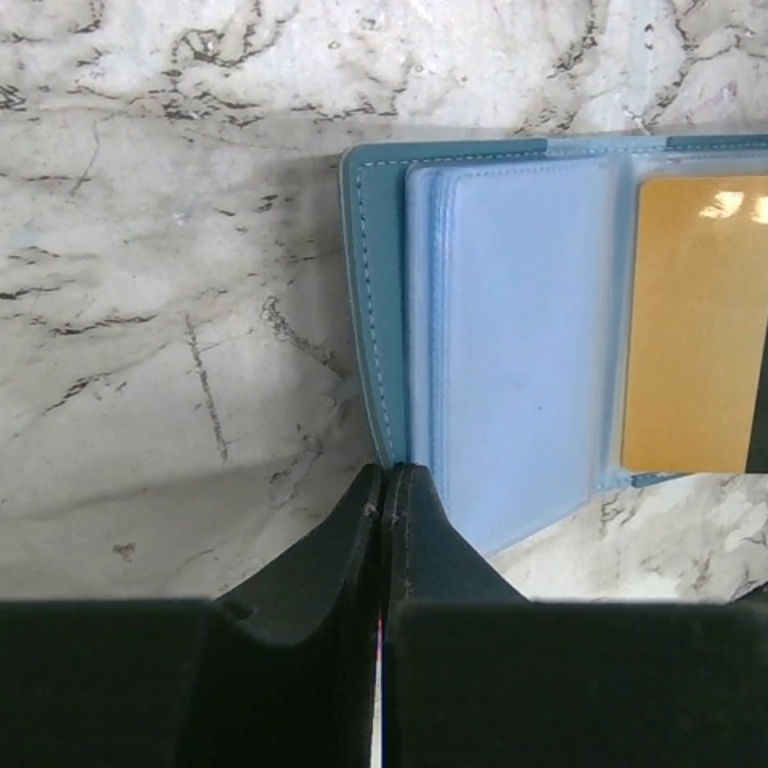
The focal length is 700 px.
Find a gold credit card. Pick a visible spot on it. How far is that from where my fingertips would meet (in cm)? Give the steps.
Where the fingertips would meet: pixel (390, 479), depth ≈ 14.9 cm
Gold credit card: pixel (749, 239), depth ≈ 17.2 cm
Ahead = object depth - fingertip depth = 17.2 - 14.9 = 2.3 cm
Right of the fingertips ≈ 8.8 cm
Down from the fingertips ≈ -5.7 cm
Distance = √(ahead² + right² + down²) = √(2.3² + 8.8² + (-5.7)²) = 10.7 cm
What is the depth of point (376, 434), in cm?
14.4
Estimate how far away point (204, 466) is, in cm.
14.5
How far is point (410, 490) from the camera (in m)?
0.123
